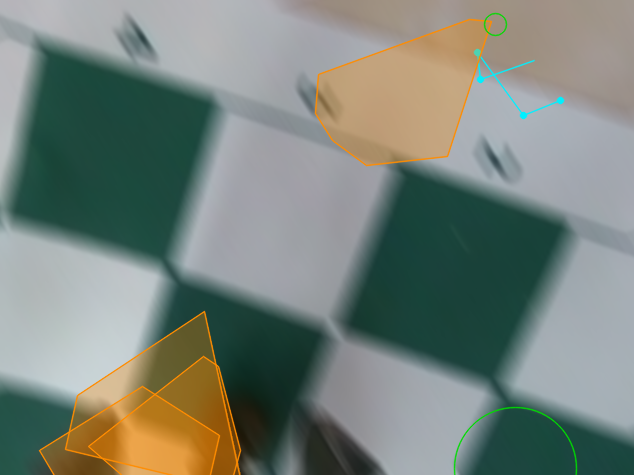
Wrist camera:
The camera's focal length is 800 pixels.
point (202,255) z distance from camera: 16.8 centimetres
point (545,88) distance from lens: 16.0 centimetres
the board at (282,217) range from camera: 16.6 centimetres
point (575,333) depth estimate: 16.8 centimetres
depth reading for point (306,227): 16.6 centimetres
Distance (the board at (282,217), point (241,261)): 1.3 centimetres
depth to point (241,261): 16.8 centimetres
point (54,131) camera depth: 16.4 centimetres
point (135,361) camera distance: 17.3 centimetres
